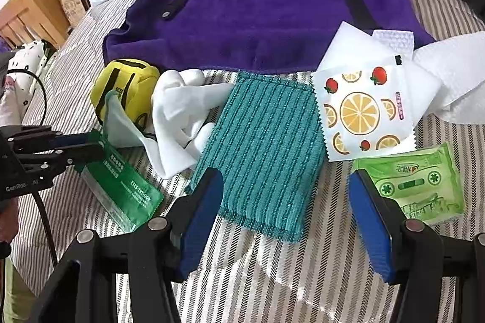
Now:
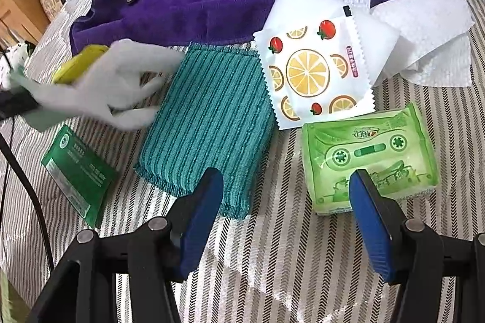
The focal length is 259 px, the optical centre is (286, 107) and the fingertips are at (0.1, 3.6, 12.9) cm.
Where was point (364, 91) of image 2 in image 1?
[408, 132]
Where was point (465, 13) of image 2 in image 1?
out of view
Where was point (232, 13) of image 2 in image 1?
[282, 44]
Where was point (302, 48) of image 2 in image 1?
[356, 91]
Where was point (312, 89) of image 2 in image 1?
[363, 128]
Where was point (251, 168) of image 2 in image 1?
[306, 197]
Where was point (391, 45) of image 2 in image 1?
[433, 93]
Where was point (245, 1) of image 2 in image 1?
[294, 34]
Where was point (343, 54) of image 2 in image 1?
[392, 98]
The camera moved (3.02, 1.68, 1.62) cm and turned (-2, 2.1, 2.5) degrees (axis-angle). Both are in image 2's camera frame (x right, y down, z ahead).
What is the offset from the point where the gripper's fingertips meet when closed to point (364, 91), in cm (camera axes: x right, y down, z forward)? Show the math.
Match in image 1: (408, 132)
Lens distortion: too large to triangulate
Estimated depth: about 14.4 cm
Right of the camera: about 4.5 cm
Down from the camera: about -0.9 cm
Offset = (right, down, depth) - fingertips = (4.5, -0.9, 14.4) - (0.1, 3.6, 12.9) = (4.4, -4.5, 1.5) cm
Between the fingers? no
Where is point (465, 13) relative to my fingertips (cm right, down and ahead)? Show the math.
Match in image 1: out of view, so can't triangulate
Estimated depth: about 15.6 cm
Right of the camera: about 13.9 cm
Down from the camera: about -7.3 cm
Offset = (right, down, depth) - fingertips = (13.9, -7.3, 15.6) - (0.1, 3.6, 12.9) = (13.8, -10.9, 2.7) cm
Between the fingers? no
